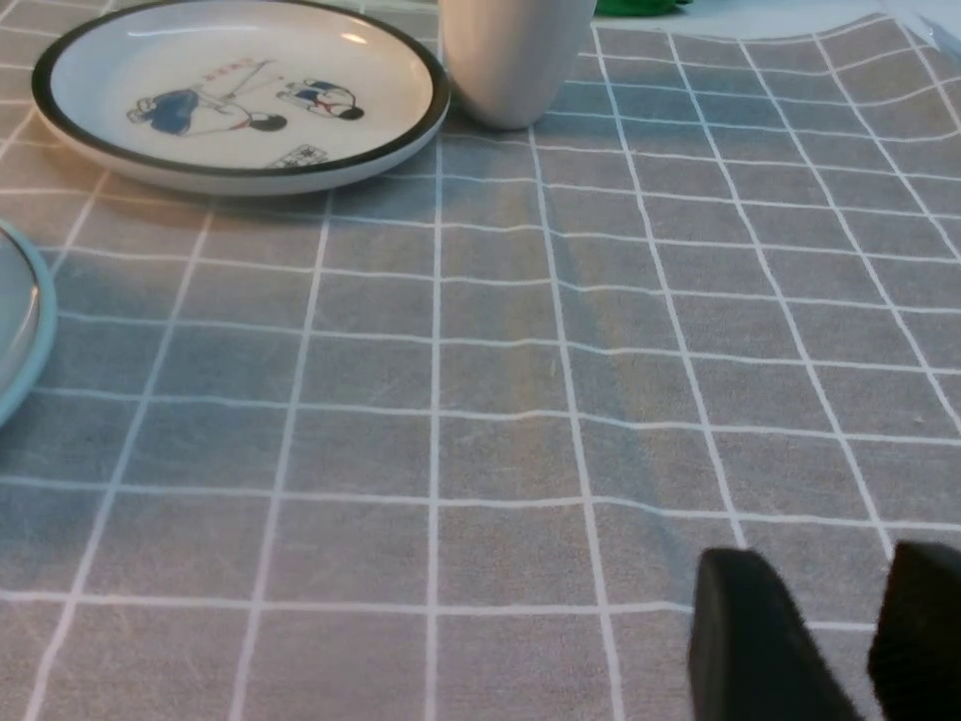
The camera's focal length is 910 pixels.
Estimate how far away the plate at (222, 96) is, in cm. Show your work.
True size ≈ 18.6 cm
Edges: (34, 98), (449, 98)
Size in the image = 449 - 34 = 415 px
Distance from the camera = focal length × true size / size in the image = 910 × 18.6 / 415 = 40.8 cm
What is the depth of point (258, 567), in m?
0.260
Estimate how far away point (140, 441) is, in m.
0.290
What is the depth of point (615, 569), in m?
0.271
